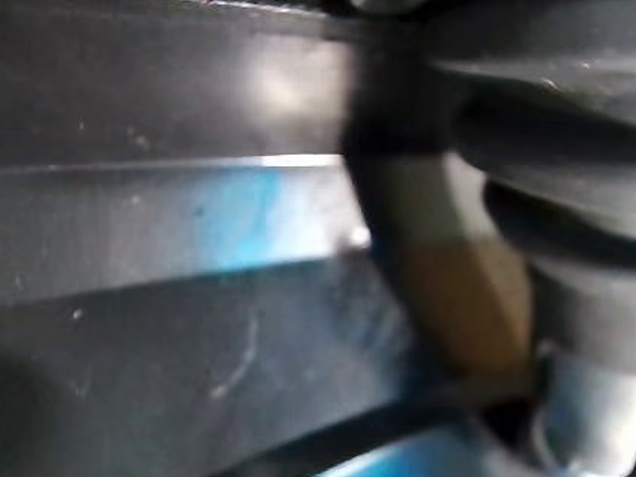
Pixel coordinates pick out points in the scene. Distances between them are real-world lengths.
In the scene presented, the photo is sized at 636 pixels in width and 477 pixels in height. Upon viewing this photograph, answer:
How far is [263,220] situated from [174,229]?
2.0cm

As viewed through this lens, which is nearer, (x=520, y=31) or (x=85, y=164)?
(x=520, y=31)

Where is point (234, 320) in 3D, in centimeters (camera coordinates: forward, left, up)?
(9.8, 1.8, -1.8)

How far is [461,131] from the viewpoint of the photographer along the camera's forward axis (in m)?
0.079

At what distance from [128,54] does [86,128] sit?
0.039 meters

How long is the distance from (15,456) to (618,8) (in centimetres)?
10.5

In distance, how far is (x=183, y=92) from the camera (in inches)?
3.40

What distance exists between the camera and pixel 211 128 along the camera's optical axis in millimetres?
96

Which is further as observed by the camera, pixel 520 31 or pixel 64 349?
pixel 64 349

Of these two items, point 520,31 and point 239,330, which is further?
point 239,330

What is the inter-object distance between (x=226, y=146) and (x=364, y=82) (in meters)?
0.037

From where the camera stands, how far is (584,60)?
5.1cm

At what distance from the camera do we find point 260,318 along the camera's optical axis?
0.100 m

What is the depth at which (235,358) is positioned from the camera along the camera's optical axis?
9.5cm

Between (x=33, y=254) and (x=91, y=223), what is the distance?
1.3 centimetres

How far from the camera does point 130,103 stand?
9.2cm

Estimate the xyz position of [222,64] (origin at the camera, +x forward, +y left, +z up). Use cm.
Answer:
(7.3, 1.4, 2.6)

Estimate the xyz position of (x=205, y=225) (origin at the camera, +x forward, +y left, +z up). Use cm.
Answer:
(10.5, 2.6, 0.3)

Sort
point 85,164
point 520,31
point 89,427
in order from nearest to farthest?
point 520,31 → point 89,427 → point 85,164

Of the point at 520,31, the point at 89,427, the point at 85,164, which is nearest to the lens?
the point at 520,31

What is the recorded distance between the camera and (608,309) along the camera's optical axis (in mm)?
70

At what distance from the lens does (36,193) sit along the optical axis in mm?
102

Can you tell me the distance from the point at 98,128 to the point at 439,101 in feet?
0.228
